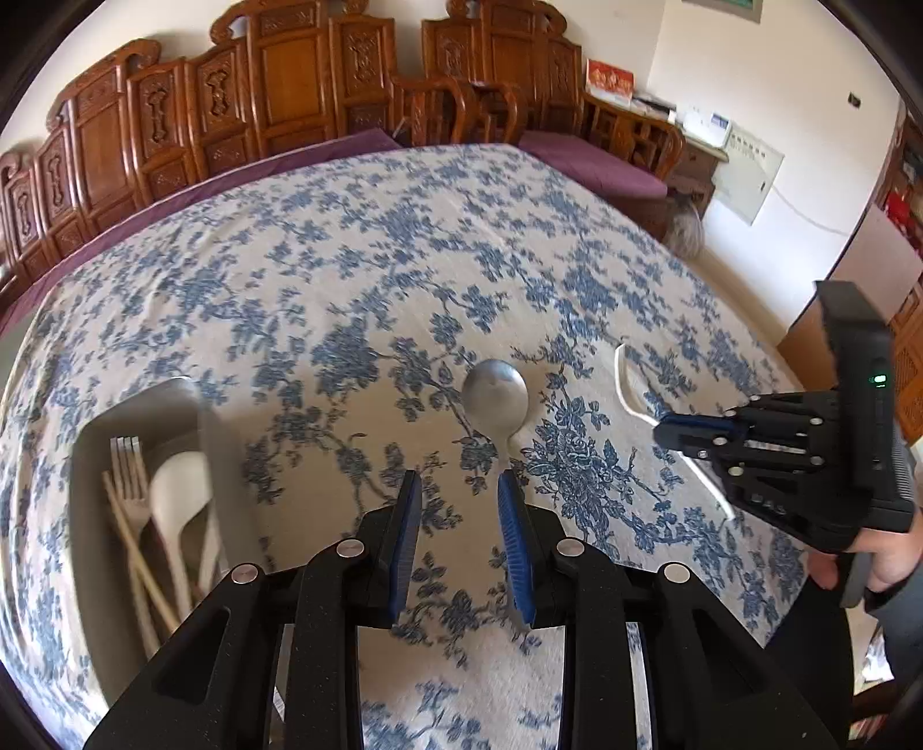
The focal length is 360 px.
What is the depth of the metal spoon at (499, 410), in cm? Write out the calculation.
Real size: about 4.2 cm
Edges: (474, 427), (527, 393)
Size in the image = sqrt((527 - 474)^2 + (427 - 393)^2) = 63 px
Distance = focal length * real size / size in the image = 360 * 4.2 / 63 = 24.0 cm
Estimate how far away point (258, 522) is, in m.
0.170
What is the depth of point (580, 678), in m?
0.042
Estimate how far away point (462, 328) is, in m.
0.269
